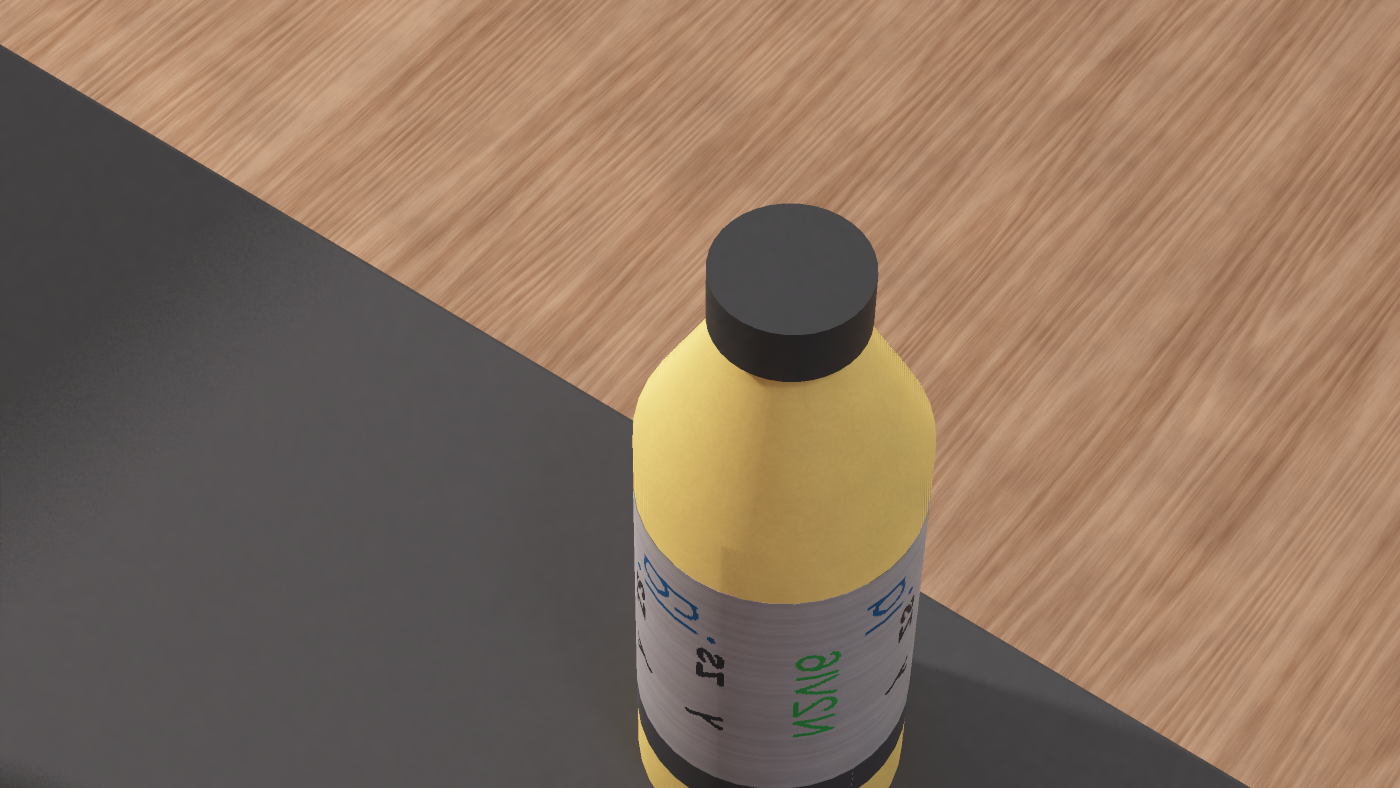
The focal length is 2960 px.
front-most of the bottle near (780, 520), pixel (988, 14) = The bottle near (780, 520).
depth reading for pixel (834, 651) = 562 mm.
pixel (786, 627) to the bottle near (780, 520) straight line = 30 mm.
